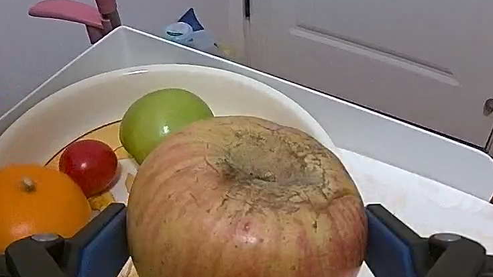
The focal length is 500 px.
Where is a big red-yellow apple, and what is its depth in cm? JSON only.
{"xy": [246, 225], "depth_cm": 10.8}
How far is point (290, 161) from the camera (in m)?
0.12
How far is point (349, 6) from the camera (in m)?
1.26
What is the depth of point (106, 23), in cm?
52.5
